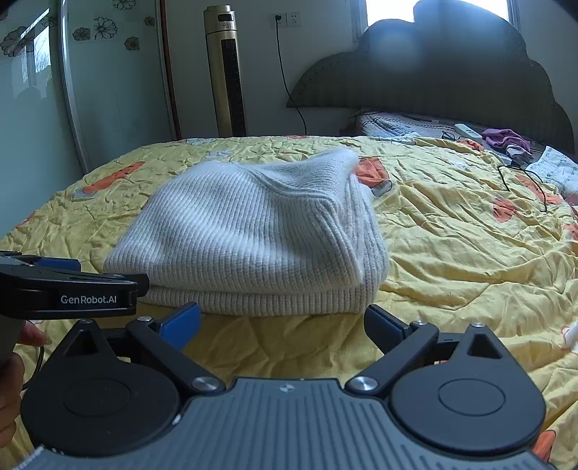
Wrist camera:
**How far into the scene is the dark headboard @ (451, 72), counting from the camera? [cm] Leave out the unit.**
107.4

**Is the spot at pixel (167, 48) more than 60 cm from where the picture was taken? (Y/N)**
Y

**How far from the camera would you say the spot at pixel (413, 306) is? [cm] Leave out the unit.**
20.9

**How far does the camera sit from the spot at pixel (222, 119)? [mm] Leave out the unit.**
1046

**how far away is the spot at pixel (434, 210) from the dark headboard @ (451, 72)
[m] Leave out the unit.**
1.376

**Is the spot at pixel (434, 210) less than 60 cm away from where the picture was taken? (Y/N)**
Y

